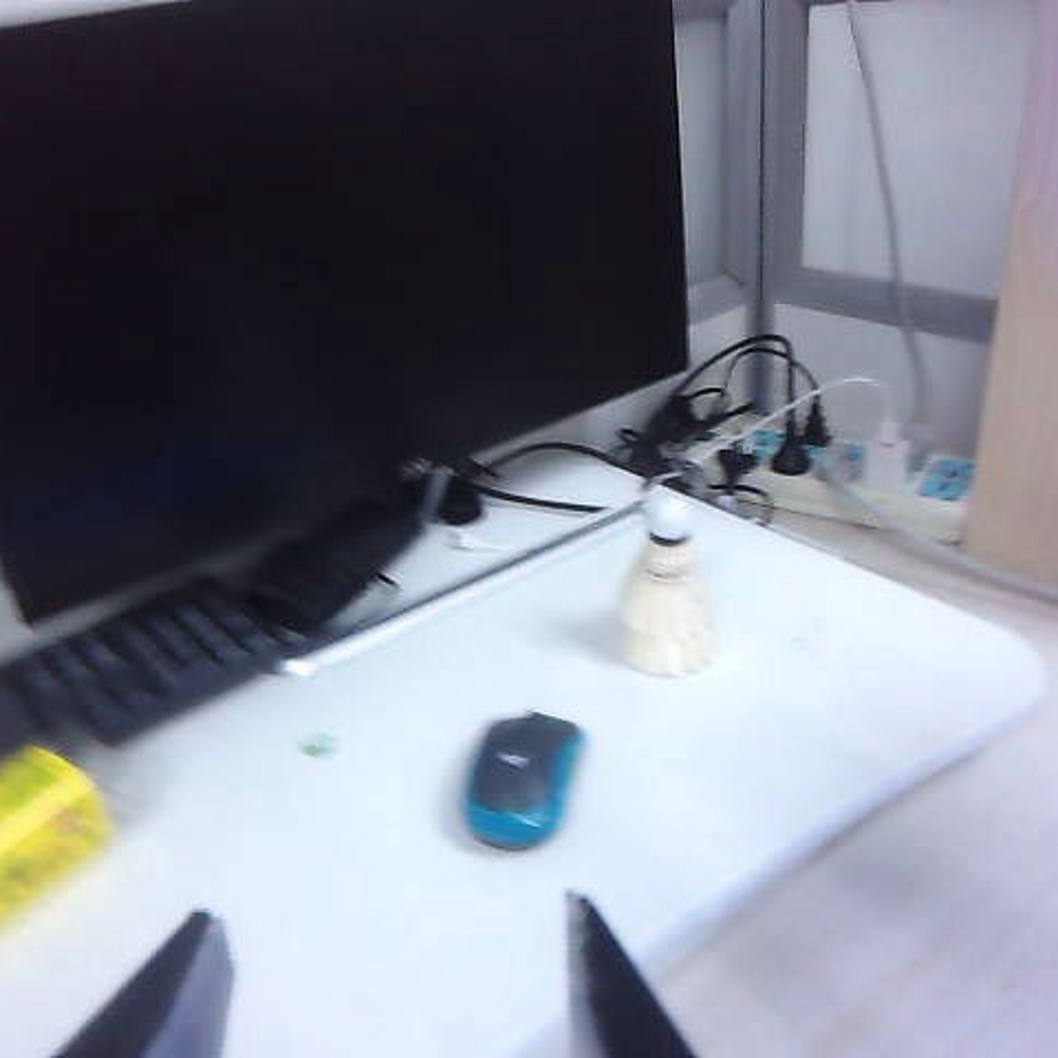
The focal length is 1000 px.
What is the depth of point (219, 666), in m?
0.638
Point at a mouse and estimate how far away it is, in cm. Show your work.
Position in the image: (525, 761)
Edge pixels: (473, 767), (564, 793)
Size in pixels = sqrt((564 - 473)^2 + (793 - 767)^2) = 95 px
Actual size: about 4.9 cm
Depth = focal length * actual size / size in pixels = 1000 * 4.9 / 95 = 51.6 cm
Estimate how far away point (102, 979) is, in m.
0.471
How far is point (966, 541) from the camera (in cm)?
79.2
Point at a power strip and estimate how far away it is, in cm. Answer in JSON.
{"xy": [931, 505], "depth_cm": 82.0}
